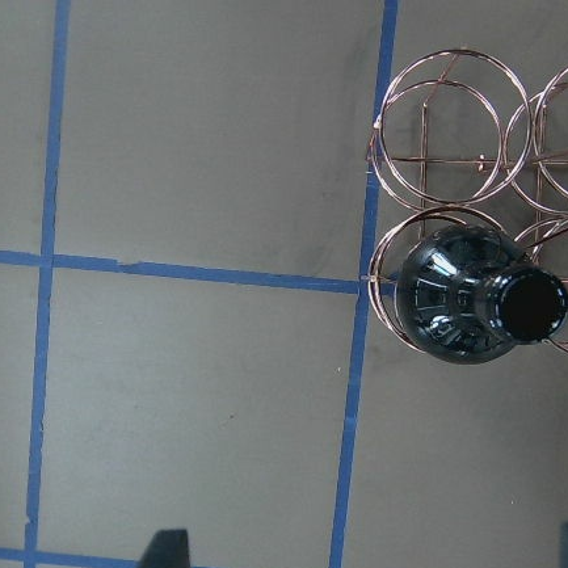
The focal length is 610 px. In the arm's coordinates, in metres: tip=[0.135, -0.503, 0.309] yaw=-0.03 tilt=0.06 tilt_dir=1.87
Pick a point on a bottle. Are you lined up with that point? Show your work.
Bottle: at (482, 304)
Going straight down, the gripper lands at: (351, 377)
Gap right in the picture ≈ 0.046 m
Gap up in the picture ≈ 0.059 m
Picture right, in the arm's axes = (cos(yaw), sin(yaw)) = (cos(-0.03), sin(-0.03)) = (1.000, -0.030)
Picture up, in the arm's axes = (-sin(yaw), cos(yaw)) = (0.030, 1.000)
Move = gap right * picture right + gap up * picture up = 0.046 * (1.000, -0.030) + 0.059 * (0.030, 1.000) = (0.048, 0.058) m
Goal = tip + move = (0.135, -0.503) + (0.048, 0.058) = (0.183, -0.445) m
Distance to move = sqrt(0.048^2 + 0.058^2) = 0.075 m
Lined up (within 0.02 m)? 0.075 >= 0.02, so no
